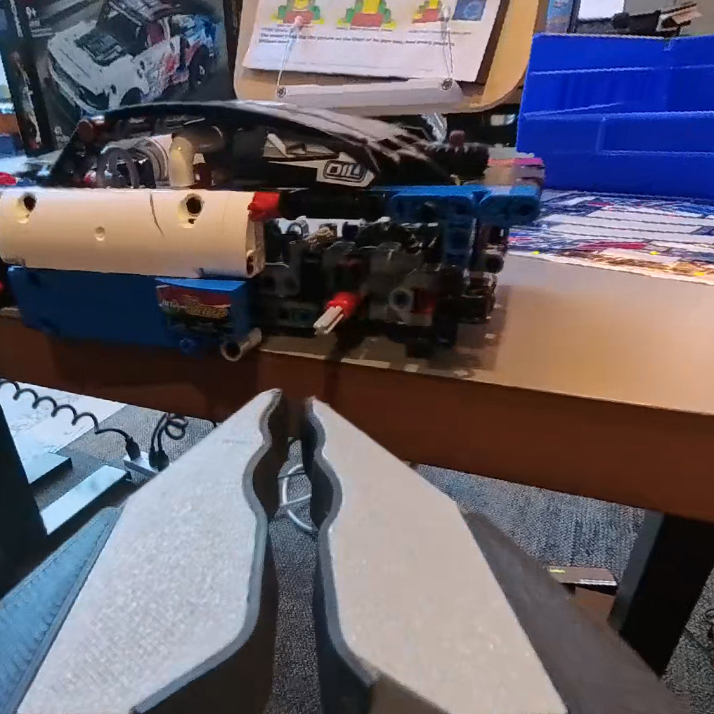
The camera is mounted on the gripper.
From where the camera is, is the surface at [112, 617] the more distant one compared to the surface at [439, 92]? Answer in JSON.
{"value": false}
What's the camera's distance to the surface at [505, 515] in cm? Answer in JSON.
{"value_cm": 116.5}
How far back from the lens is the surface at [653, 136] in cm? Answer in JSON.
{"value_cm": 43.0}
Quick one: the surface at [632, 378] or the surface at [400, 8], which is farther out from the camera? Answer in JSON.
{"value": "surface at [400, 8]"}
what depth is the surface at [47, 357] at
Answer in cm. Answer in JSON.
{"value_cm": 22.9}
